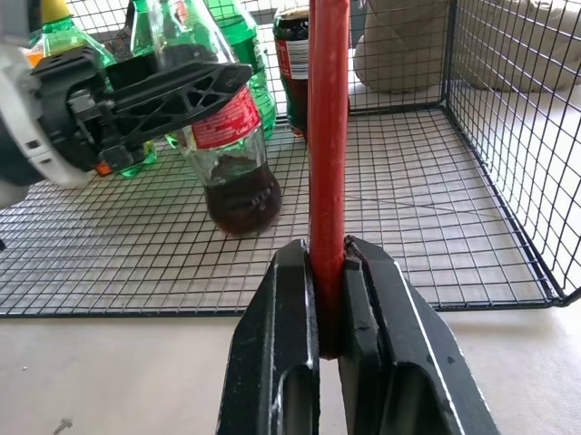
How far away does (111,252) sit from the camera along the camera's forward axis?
27.0cm

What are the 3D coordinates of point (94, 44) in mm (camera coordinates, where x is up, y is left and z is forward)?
(146, 161, 300)

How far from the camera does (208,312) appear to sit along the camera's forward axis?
0.690 feet

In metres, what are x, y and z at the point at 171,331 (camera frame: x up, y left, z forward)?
(-0.066, 0.066, 0.207)

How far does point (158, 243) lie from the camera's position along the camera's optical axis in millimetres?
269

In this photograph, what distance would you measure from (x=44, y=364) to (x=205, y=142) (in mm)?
159

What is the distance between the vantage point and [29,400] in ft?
0.62

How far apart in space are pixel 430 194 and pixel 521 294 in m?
0.10

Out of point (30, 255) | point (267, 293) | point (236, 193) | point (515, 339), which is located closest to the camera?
point (267, 293)

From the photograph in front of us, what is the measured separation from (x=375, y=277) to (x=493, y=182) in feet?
0.77

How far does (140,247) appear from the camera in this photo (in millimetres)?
269

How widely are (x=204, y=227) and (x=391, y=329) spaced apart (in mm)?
230

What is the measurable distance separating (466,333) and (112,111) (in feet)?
0.67

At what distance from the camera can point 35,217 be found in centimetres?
33.1

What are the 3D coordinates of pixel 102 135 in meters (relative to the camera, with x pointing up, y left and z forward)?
(0.041, 0.090, 0.176)

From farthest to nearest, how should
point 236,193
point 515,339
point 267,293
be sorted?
point 236,193
point 515,339
point 267,293

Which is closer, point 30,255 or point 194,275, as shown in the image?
point 194,275

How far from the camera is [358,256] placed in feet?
0.27

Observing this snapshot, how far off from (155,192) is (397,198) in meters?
0.21

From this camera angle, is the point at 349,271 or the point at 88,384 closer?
the point at 349,271

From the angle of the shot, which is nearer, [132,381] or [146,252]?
[132,381]

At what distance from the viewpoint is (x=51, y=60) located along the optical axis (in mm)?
173

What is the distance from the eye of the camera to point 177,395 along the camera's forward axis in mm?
177
